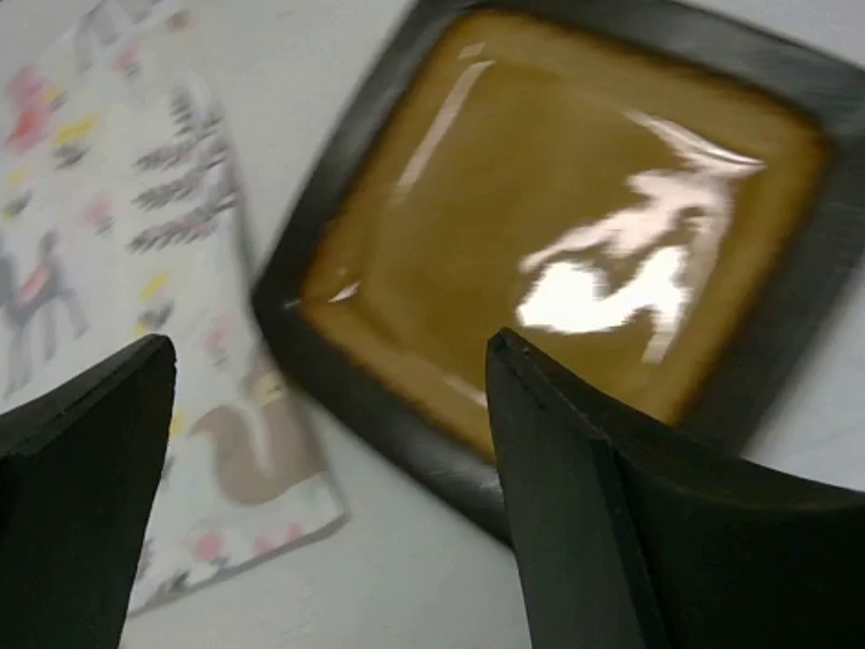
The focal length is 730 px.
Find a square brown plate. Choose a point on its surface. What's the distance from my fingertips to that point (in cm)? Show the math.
Where the fingertips would meet: at (328, 350), depth ≈ 14.9 cm
Square brown plate: at (609, 169), depth ≈ 27.4 cm
Forward = object depth - fingertip depth = 27.4 - 14.9 = 12.5 cm
Right of the fingertips ≈ 10.2 cm
Down from the fingertips ≈ -5.2 cm
Distance = √(forward² + right² + down²) = √(12.5² + 10.2² + (-5.2)²) = 17.0 cm
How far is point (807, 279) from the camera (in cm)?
23.0
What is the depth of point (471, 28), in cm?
30.6
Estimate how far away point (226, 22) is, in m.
0.403
